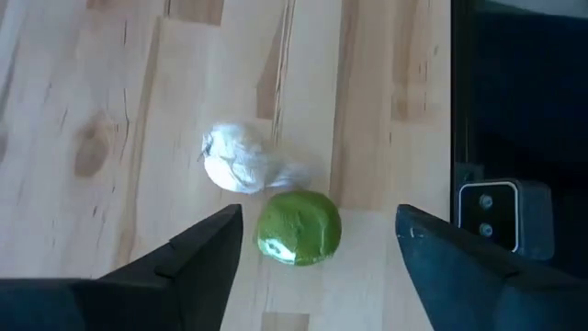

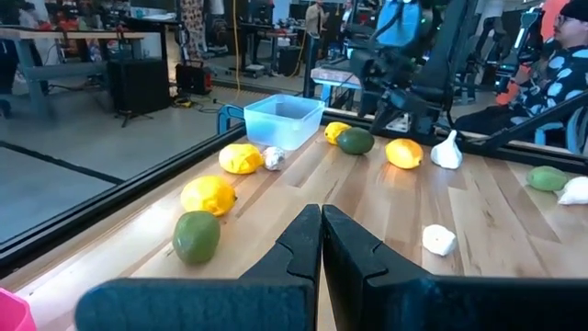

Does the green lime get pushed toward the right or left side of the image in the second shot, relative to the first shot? left
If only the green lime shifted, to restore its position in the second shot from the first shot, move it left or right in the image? left
